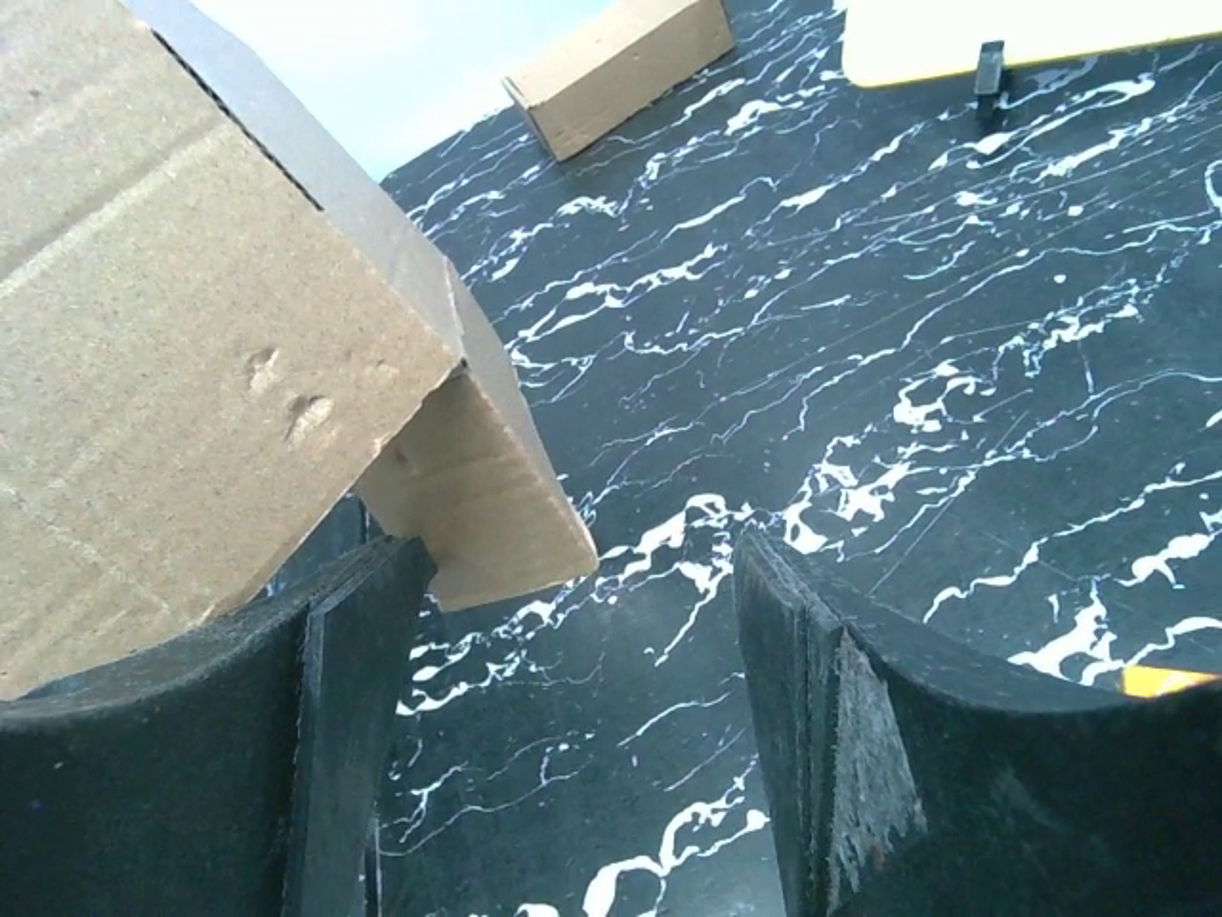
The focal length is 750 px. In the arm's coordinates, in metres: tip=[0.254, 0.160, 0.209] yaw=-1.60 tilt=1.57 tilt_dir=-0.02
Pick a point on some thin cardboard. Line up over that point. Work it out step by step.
Thin cardboard: pixel (231, 323)
Where the gripper would land: (786, 802)
Gap right in the picture ≈ -0.020 m
Gap up in the picture ≈ 0.001 m
Picture right, in the arm's axes = (cos(yaw), sin(yaw)) = (cos(-1.60), sin(-1.60)) = (-0.029, -1.000)
Picture up, in the arm's axes = (-sin(yaw), cos(yaw)) = (1.000, -0.029)
Move = gap right * picture right + gap up * picture up = -0.020 * (-0.029, -1.000) + 0.001 * (1.000, -0.029) = (0.002, 0.020) m
Target = tip + move = (0.254, 0.160) + (0.002, 0.020) = (0.256, 0.180) m
Distance to move = sqrt(0.002^2 + 0.020^2) = 0.02010 m
Lined up before the move (within 0.02 m)? 0.02010 >= 0.02, so no
